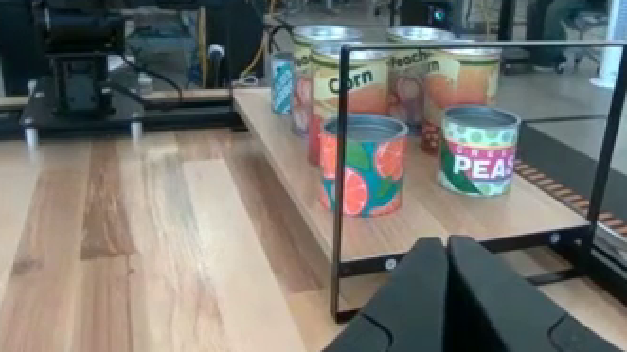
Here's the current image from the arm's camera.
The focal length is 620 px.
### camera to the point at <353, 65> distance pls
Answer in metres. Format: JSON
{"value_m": 0.506}

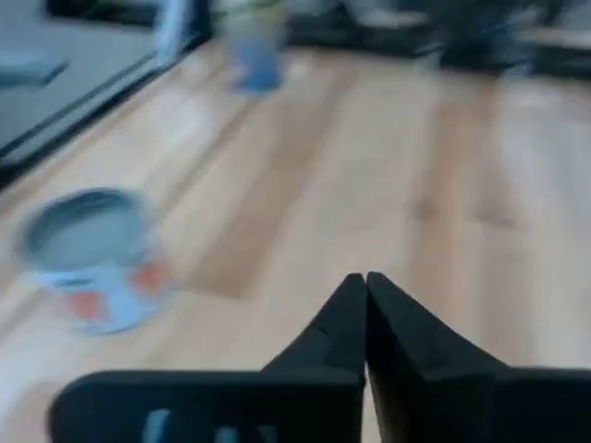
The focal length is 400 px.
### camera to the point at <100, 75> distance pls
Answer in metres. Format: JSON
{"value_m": 0.497}

